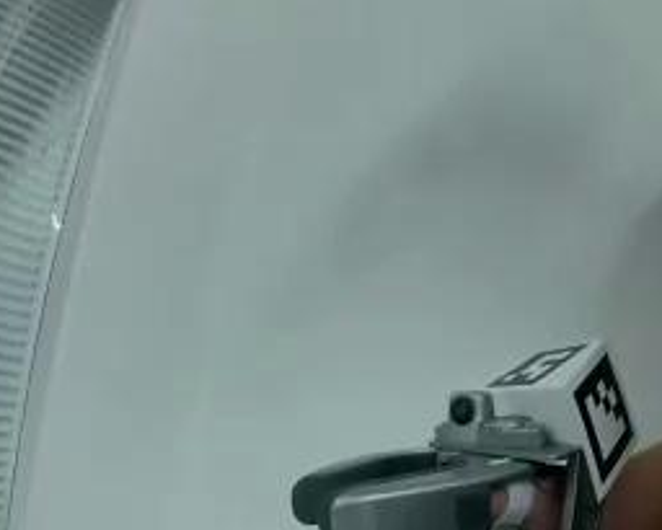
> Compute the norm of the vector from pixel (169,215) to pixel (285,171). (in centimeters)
Around 22.2 centimeters, point to point.
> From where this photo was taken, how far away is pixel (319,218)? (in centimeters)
66.4 centimeters or so.
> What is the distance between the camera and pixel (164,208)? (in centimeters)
Depth: 66.3 centimeters.
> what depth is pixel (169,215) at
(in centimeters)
Roughly 67.0 centimeters from the viewpoint.
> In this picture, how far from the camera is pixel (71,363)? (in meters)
Approximately 0.464 meters.
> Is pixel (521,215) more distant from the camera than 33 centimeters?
yes
